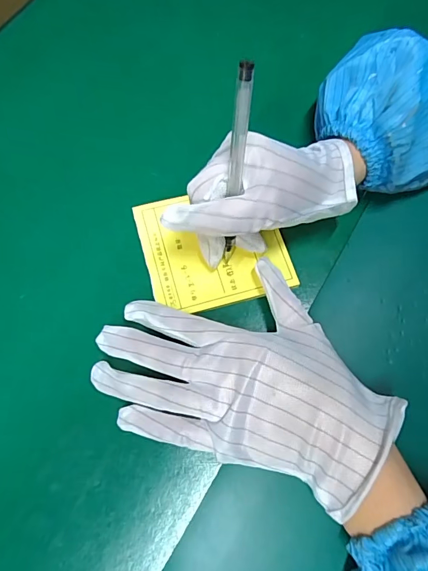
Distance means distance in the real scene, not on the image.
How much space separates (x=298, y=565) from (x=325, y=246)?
0.706 ft

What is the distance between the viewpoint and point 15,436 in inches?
10.57

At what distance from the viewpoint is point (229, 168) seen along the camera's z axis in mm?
255

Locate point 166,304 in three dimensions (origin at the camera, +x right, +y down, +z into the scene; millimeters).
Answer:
(-34, 14, 292)

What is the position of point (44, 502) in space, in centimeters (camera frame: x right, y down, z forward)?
(-10.6, 13.5, 25.3)

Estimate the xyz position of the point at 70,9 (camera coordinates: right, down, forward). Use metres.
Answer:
(-0.150, -0.289, 0.425)

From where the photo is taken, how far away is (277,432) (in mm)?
239

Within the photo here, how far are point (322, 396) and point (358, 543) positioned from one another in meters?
0.078

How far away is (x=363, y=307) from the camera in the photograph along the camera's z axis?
0.301 meters

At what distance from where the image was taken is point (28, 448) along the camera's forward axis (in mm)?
265

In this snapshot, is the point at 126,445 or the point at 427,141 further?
the point at 427,141

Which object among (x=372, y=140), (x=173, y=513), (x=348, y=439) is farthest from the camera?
(x=372, y=140)

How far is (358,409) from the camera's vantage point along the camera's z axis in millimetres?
234

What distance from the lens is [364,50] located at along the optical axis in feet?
0.967

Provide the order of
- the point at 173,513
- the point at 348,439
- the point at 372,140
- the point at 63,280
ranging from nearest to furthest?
the point at 348,439 < the point at 173,513 < the point at 372,140 < the point at 63,280

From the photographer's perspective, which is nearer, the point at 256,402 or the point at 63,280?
the point at 256,402

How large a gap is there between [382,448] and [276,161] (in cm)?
17.9

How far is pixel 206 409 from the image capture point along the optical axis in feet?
0.816

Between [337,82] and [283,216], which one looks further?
[337,82]

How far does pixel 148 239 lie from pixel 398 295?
0.633 ft

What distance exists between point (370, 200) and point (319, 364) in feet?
0.510

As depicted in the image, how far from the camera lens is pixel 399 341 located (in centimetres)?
28.9

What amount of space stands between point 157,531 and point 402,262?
0.256m
